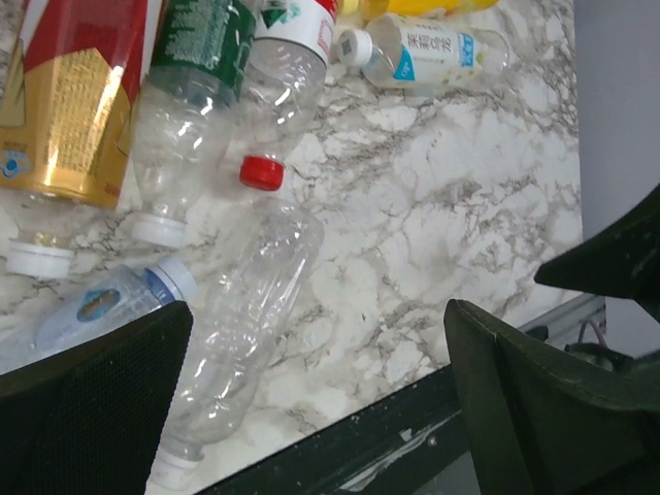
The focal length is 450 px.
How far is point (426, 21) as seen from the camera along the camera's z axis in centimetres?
41.6

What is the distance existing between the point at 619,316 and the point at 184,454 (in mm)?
796

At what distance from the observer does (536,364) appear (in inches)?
3.45

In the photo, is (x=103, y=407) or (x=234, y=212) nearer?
(x=103, y=407)

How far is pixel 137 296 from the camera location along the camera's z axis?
0.272m

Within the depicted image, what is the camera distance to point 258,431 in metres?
0.379

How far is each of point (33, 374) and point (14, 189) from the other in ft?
0.593

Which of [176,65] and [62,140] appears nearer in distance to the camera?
[62,140]

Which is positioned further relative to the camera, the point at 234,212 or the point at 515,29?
the point at 515,29

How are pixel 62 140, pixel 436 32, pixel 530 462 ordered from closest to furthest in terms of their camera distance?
pixel 530 462 < pixel 62 140 < pixel 436 32

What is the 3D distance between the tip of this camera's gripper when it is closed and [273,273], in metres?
0.240

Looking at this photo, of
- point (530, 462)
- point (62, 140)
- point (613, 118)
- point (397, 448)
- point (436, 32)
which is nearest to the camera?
point (530, 462)

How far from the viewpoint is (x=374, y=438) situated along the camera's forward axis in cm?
46.7

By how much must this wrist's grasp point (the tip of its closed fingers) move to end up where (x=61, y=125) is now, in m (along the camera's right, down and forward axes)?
(-0.133, -0.083, 0.080)

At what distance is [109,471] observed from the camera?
0.317ft

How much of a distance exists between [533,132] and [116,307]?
0.609 m

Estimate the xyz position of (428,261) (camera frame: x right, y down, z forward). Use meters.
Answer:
(0.113, 0.016, 0.511)

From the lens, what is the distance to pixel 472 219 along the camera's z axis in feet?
1.843

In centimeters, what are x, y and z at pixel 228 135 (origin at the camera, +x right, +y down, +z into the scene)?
(-6.9, -7.6, 30.6)

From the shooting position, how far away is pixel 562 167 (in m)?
0.709

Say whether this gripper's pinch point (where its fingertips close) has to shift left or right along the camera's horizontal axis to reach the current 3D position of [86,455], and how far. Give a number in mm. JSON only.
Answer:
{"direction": "left", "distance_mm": 44}

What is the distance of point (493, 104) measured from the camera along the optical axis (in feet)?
1.912

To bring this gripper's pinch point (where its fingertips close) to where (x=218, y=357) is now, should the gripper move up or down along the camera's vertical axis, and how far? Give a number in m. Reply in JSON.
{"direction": "down", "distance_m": 0.067}

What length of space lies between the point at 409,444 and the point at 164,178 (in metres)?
0.388

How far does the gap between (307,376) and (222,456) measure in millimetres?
98

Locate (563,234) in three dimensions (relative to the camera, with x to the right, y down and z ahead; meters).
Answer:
(0.381, -0.021, 0.719)

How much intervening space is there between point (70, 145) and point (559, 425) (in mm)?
248
